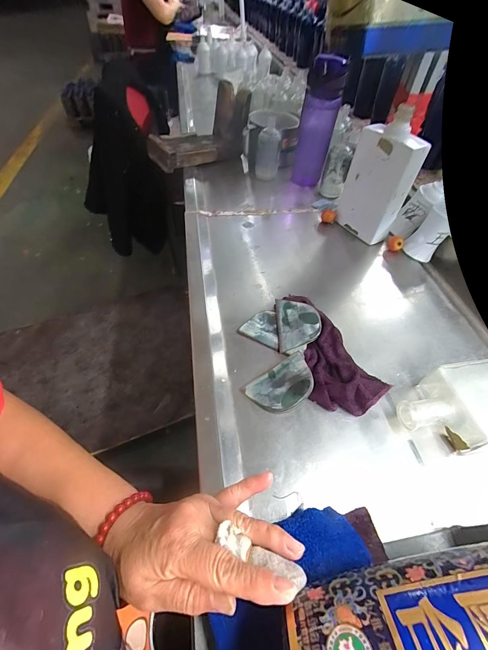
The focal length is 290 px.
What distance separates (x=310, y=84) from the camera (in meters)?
0.593

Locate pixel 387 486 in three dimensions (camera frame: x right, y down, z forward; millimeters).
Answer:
(147, 165, 299)

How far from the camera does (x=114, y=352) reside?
1.077 metres

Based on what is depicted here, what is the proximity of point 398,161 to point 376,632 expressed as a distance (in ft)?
1.831

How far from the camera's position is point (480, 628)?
143 millimetres

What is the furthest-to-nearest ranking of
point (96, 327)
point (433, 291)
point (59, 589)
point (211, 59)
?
point (211, 59), point (96, 327), point (433, 291), point (59, 589)

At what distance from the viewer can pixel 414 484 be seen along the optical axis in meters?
0.301

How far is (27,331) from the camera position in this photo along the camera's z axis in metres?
1.131

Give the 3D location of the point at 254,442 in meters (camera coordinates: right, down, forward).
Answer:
(0.011, 0.129, 0.321)

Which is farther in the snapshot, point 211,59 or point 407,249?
point 211,59

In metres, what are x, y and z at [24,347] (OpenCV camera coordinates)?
(-0.818, 0.084, 1.089)

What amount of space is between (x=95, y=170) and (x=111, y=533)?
124.8 centimetres

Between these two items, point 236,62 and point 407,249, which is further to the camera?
point 236,62

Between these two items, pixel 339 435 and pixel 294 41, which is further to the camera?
pixel 294 41

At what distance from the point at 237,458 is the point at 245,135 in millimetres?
750

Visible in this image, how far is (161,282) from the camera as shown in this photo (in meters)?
1.535

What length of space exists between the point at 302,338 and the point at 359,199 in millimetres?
334

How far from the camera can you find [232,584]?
179 mm

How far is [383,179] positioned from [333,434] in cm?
43.7

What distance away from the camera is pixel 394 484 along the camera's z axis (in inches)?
11.80

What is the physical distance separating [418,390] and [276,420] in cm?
19.6

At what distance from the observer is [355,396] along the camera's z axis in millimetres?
344

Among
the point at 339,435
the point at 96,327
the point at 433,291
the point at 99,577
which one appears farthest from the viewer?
the point at 96,327
